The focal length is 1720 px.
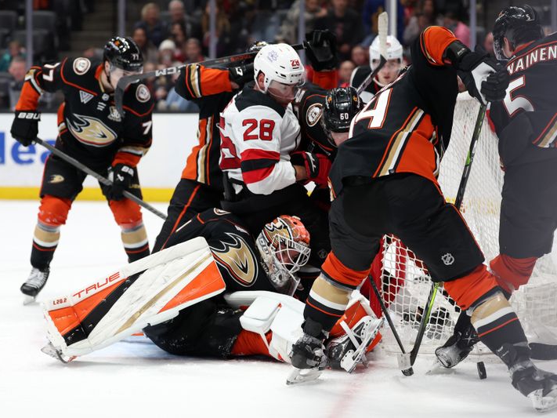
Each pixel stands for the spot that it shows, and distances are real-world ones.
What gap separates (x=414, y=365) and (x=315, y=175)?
92cm

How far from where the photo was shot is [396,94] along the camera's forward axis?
473 cm

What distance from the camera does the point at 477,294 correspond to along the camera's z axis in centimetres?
443

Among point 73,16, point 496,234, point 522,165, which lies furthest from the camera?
point 73,16

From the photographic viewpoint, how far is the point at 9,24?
17286 millimetres

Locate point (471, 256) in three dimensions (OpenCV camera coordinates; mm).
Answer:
(496, 123, 4425)

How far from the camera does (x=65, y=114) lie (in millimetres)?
8088

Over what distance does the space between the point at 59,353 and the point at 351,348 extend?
0.94 meters

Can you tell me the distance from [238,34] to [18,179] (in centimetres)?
255

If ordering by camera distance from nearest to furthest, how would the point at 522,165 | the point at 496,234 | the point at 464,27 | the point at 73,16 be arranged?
the point at 522,165 < the point at 496,234 < the point at 464,27 < the point at 73,16

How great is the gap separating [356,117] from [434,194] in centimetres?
47

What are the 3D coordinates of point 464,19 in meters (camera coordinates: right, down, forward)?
(1.56, -1.58, 14.35)

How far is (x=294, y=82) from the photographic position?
19.0 feet

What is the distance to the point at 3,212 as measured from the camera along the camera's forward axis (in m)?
13.4

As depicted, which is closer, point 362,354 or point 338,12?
point 362,354

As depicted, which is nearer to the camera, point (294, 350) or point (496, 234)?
point (294, 350)

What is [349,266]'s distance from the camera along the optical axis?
4.70 metres

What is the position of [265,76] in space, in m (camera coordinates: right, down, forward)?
(-0.05, -0.45, 5.81)

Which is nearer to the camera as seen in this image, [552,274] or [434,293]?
[434,293]

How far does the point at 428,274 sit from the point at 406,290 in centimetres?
15

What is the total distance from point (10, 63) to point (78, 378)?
462 inches

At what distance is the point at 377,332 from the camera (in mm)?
5156

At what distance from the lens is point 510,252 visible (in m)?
5.23
